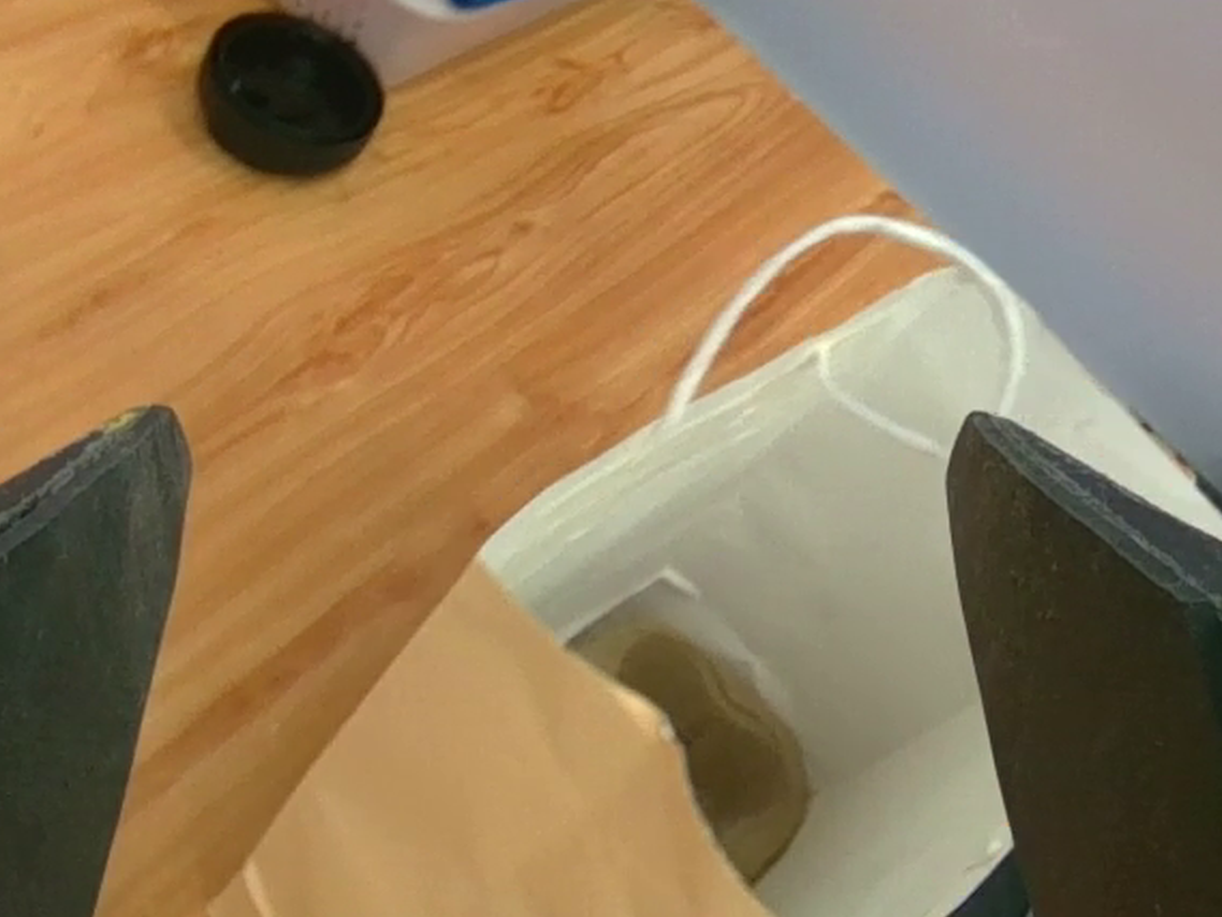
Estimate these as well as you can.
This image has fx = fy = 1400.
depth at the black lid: 69.5 cm.
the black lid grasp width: 8.6 cm.
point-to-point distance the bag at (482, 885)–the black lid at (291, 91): 44.4 cm.
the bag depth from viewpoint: 34.2 cm.
